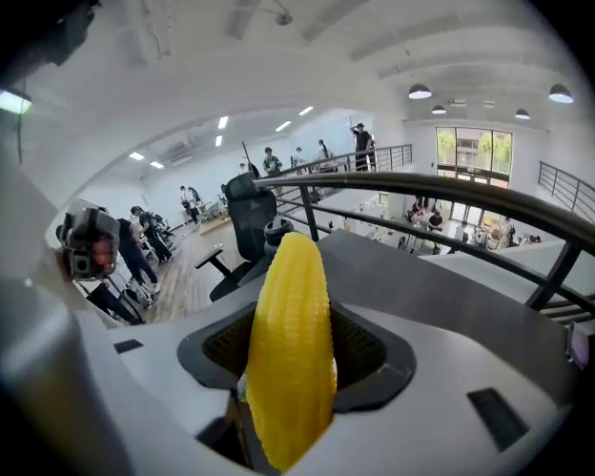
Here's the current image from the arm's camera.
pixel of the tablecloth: Tablecloth not visible
spatial distance the surface at (260,247) to the surface at (178,286): 2.31 m
